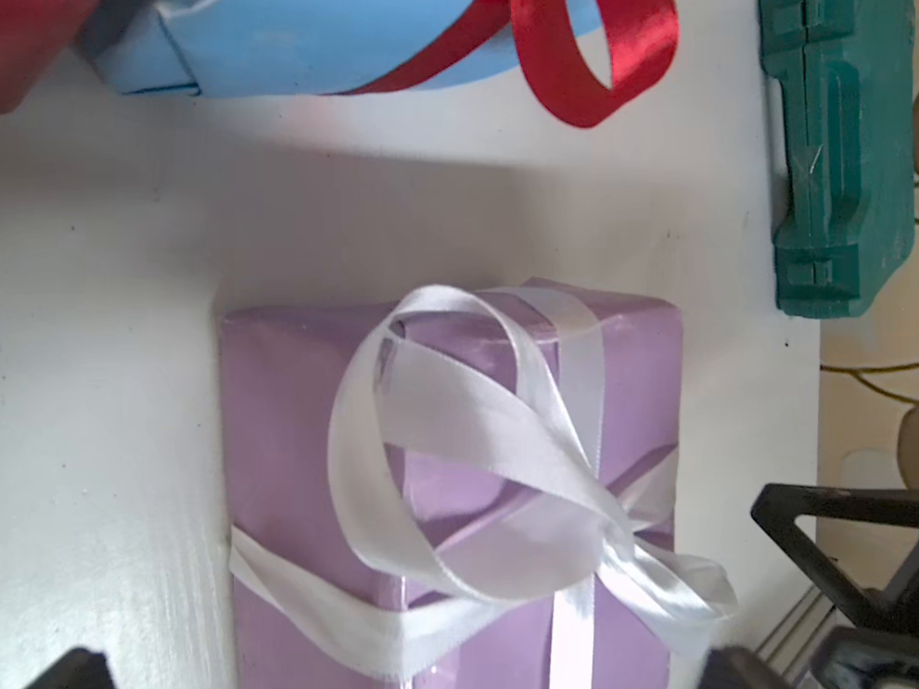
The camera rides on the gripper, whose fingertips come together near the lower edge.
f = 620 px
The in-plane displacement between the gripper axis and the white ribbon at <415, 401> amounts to 0.001 meters to the right and 0.017 meters up.
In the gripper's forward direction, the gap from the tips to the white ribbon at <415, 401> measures 0.047 meters.
